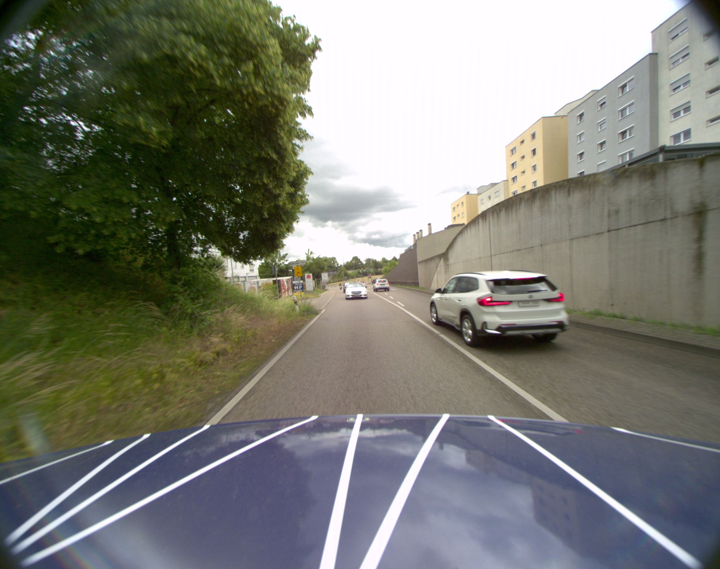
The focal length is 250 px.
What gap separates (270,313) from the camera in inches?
384

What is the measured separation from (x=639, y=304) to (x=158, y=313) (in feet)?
37.6

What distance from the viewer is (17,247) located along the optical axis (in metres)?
6.52

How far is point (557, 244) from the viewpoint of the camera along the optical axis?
8.51 metres

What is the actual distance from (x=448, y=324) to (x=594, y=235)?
15.4 feet

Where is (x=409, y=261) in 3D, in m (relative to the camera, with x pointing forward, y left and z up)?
(42.28, -8.18, 3.73)

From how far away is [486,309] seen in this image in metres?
4.67

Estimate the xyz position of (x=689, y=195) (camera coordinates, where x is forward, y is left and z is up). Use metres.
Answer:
(4.98, -6.44, 1.73)

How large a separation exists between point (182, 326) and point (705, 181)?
36.6 feet

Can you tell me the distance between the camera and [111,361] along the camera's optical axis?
4.05 metres

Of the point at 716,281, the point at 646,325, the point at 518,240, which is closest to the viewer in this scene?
the point at 716,281

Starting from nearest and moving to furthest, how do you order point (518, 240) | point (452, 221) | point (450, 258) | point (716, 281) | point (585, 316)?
point (585, 316) → point (716, 281) → point (518, 240) → point (450, 258) → point (452, 221)

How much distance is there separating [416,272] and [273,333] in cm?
2935

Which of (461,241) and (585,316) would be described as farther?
(461,241)

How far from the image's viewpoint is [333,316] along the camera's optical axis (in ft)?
40.4

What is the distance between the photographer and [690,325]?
5.03 m

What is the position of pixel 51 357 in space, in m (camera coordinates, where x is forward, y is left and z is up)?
(3.65, 4.42, -1.05)

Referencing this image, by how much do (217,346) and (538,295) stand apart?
6.44 metres

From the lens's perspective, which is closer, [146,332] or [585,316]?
[585,316]

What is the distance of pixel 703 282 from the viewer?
15.9ft

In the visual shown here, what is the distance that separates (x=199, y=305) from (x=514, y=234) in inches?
469

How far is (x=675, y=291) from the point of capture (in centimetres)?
531

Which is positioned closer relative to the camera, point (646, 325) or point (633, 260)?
point (646, 325)
